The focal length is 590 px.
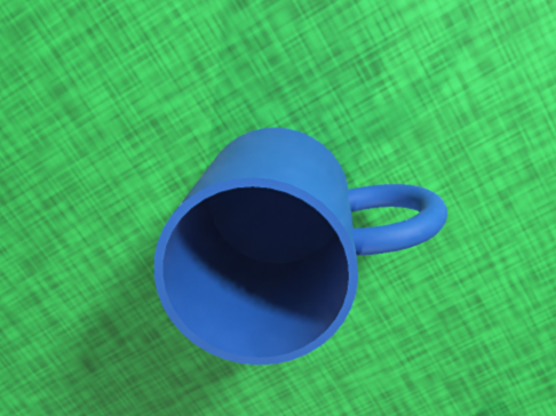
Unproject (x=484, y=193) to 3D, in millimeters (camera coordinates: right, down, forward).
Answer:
(96, -7, 271)

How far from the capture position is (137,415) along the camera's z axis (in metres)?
0.326

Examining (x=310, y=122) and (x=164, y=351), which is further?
(x=164, y=351)

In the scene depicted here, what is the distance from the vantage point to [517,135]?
0.262m

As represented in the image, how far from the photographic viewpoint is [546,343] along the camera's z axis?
29.4 cm

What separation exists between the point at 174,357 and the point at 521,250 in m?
0.182

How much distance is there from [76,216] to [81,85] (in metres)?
0.064

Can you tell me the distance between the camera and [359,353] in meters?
0.304

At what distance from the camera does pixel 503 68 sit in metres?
0.253

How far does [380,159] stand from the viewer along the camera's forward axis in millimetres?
270

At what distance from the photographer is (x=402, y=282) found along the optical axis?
0.289 meters

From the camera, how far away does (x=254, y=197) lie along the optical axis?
27.7 cm

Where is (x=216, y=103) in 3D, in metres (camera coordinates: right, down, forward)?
(-0.028, -0.047, 0.268)

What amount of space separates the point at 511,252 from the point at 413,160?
6.7 cm

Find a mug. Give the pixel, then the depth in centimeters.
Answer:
(276,247), 28.4 centimeters

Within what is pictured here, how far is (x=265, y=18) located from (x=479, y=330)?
0.183 metres
